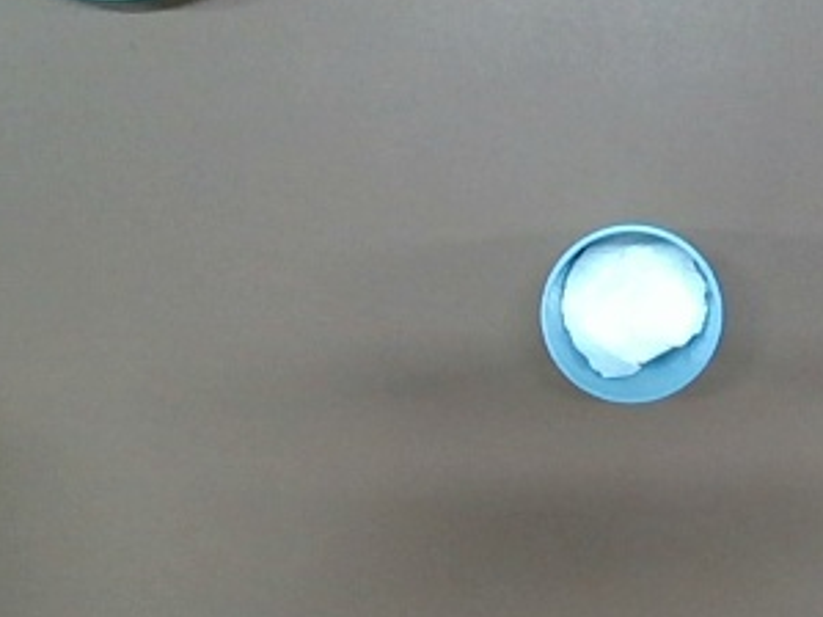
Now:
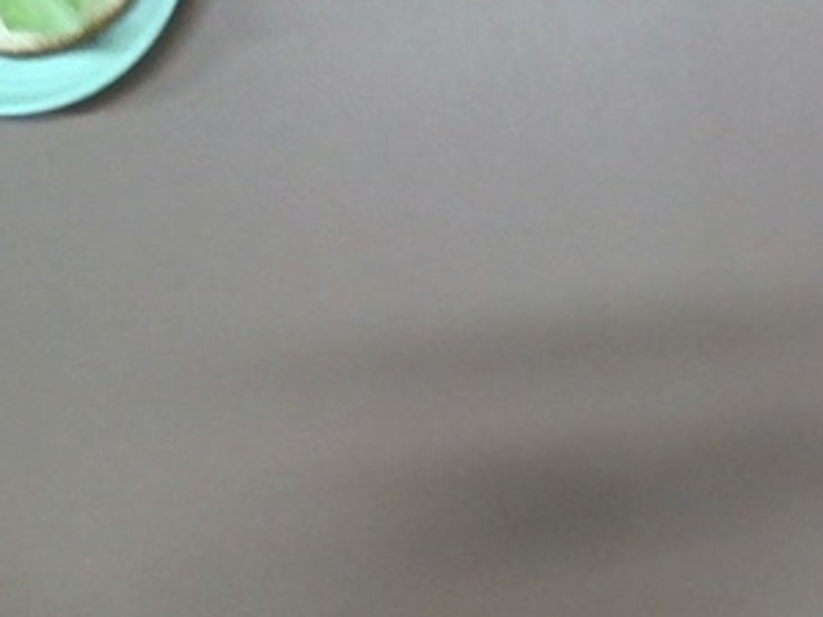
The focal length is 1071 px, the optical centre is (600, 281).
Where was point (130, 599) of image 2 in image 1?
[156, 487]
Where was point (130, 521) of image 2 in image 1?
[166, 411]
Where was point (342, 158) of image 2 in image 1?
[413, 77]
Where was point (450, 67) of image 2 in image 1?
[527, 0]
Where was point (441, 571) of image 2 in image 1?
[461, 494]
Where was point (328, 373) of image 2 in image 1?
[375, 286]
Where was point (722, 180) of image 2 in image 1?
[778, 139]
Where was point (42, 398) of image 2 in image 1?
[96, 280]
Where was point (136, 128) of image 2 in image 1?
[218, 27]
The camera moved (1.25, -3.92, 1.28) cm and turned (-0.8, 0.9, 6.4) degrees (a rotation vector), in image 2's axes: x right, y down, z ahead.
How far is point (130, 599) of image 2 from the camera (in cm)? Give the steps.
In image 1: (156, 487)
Lens distortion: small
With the camera's turn undone = (156, 487) rotated by (0.8, -0.9, -6.4) degrees = (163, 522)
Parallax in y = 522 - 599 = -77 px
Pixels from centre = 522 - 281 = 241 px
Depth = (focal length * move down - pixels from centre * move ahead) / parallax = (1071 * (-3.92) - 241 * 1.28) / (-77) = (-4198.32 - 308.48) / (-77) = -4506.8 / (-77) = 58.5 cm
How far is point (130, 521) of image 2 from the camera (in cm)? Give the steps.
In image 1: (166, 411)
Lens distortion: small
With the camera's turn undone = (166, 411) rotated by (0.8, -0.9, -6.4) degrees = (164, 445)
Parallax in y = 445 - 521 = -76 px
Pixels from centre = 445 - 281 = 164 px
Depth = (focal length * move down - pixels from centre * move ahead) / parallax = (1071 * (-3.92) - 164 * 1.28) / (-76) = (-4198.32 - 209.92) / (-76) = -4408.24 / (-76) = 58.0 cm
